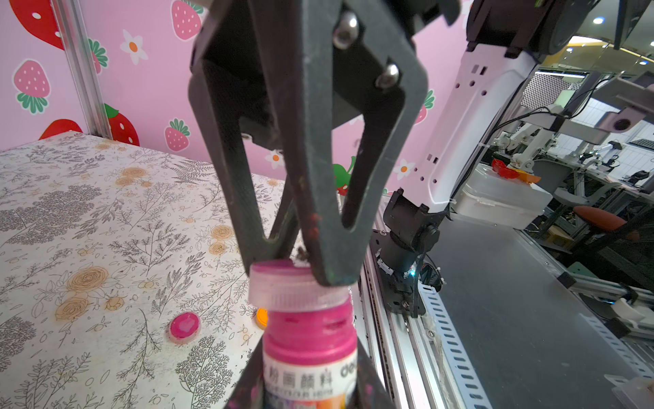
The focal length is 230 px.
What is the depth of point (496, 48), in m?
0.251
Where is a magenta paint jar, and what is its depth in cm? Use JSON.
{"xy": [307, 387], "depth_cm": 6.0}
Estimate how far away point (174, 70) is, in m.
0.542
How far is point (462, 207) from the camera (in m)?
0.685
